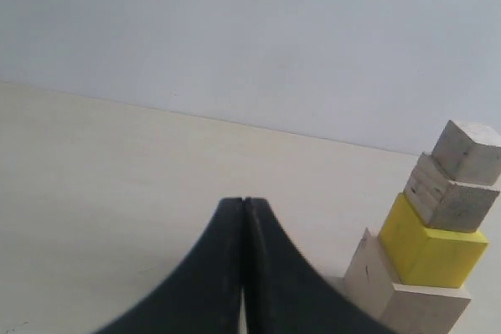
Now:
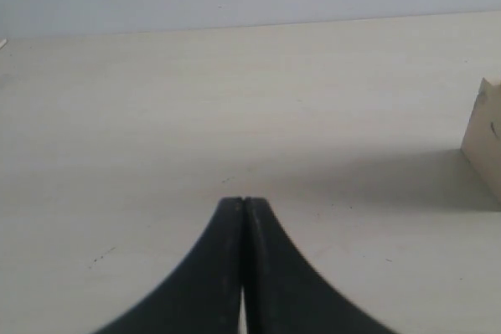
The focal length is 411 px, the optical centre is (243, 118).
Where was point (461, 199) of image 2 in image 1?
hidden
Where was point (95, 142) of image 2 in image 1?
[29, 208]
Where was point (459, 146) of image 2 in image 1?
[343, 275]
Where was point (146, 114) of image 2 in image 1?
[84, 188]
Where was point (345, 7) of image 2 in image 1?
[282, 121]
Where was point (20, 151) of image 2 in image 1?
out of view
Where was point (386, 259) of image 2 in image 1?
out of view
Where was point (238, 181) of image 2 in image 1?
[154, 274]
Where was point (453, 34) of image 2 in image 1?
[362, 168]
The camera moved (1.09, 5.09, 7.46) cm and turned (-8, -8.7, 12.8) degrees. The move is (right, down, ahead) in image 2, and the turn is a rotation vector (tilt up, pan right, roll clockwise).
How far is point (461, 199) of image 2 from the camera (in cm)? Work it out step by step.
Same point in image 1: hidden, so can't triangulate
Depth ≈ 35.0 cm
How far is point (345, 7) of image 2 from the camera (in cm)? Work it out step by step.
Same point in image 1: (282, 121)
Lens distortion: small
Without the rotation = (282, 121) rotated by (8, 8.7, -12.8) degrees = (340, 47)
Parallax in y = 47 - 7 = 40 px
Pixels from centre = 47 - 118 = -71 px
Depth = (focal length × move down - pixels from centre × move ahead) / parallax = (411 × 5.09 - (-71) × 7.46) / 40 = (2091.99 - (-529.66)) / 40 = 2621.65 / 40 = 65.5 cm
